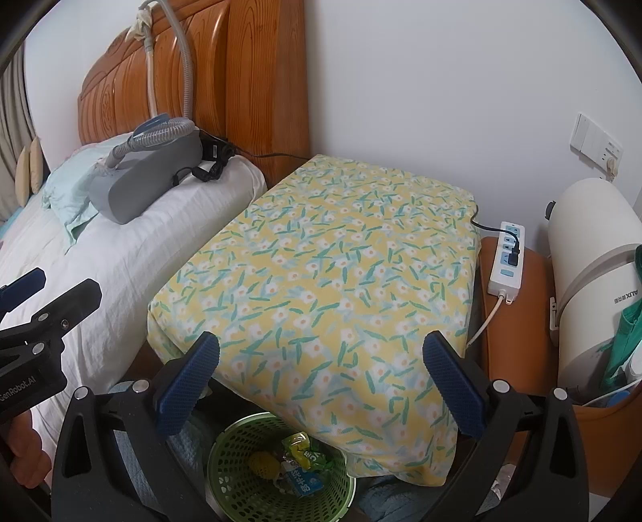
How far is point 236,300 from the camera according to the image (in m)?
0.301

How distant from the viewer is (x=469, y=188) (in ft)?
1.599

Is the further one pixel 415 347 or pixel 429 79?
pixel 429 79

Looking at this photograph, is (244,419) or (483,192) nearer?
(244,419)

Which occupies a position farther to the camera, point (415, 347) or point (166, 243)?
point (166, 243)

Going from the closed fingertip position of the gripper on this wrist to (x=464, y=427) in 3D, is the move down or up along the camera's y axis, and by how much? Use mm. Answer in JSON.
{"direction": "down", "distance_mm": 20}

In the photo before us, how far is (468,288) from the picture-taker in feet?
0.990

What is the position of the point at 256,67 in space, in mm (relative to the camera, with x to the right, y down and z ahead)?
(-130, -399, 371)

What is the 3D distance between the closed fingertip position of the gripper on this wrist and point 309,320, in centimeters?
15.7

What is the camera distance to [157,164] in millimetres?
371

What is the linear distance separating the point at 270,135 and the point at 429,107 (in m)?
0.346

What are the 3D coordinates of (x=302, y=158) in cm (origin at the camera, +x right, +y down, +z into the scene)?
(-4.2, -25.7, 55.8)

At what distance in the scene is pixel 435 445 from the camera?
19.0cm

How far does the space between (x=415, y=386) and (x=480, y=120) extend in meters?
0.514

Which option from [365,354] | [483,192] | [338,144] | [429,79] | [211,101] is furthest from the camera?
[338,144]

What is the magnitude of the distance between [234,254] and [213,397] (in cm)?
30.9

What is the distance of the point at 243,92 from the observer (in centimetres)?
41.6

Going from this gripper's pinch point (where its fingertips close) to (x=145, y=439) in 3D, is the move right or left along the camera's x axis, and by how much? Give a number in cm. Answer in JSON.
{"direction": "left", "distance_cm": 4.7}

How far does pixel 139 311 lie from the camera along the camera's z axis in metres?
0.294

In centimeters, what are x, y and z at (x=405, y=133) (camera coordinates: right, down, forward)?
(19.2, -29.6, 48.1)

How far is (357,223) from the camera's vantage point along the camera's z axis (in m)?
0.396

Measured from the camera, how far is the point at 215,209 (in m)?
0.408

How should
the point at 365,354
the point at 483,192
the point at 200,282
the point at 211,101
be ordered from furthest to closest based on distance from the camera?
the point at 483,192 > the point at 211,101 > the point at 200,282 > the point at 365,354

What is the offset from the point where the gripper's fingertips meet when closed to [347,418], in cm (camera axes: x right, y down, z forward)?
(2.5, 11.1, 7.6)

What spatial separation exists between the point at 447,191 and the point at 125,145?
2.032ft

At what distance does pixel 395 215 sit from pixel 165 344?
433mm

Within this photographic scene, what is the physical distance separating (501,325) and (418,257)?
184 millimetres
